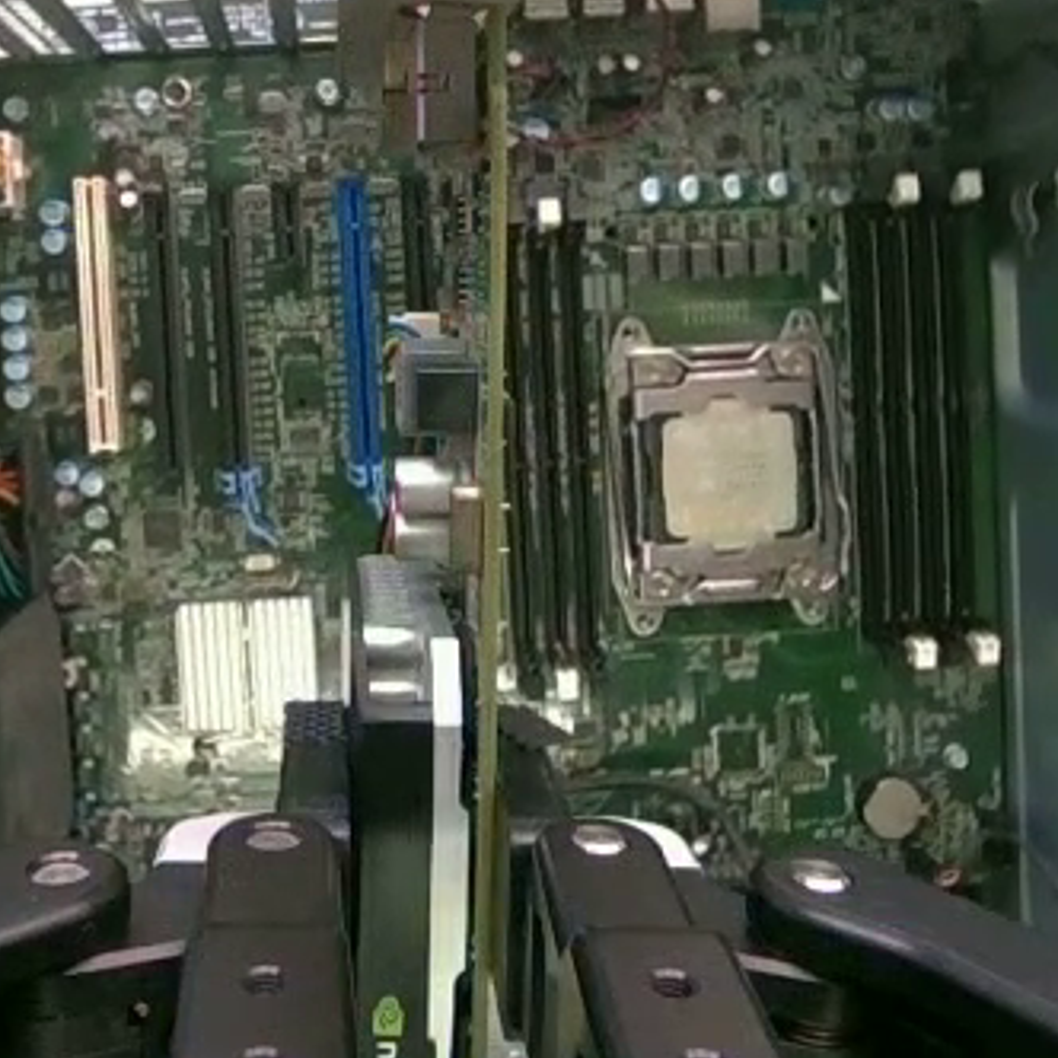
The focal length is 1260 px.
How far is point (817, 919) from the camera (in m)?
0.093
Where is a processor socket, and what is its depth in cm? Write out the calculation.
Pixel: (728, 501)
Edge pixels: (720, 344), (731, 599)
Size in the image = sqrt((731 - 720)^2 + (599 - 344)^2) = 255 px
Real size: about 8.2 cm
Depth = focal length * real size / size in the image = 1260 * 8.2 / 255 = 40.5 cm
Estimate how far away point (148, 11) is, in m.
0.346
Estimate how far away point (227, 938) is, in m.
0.089
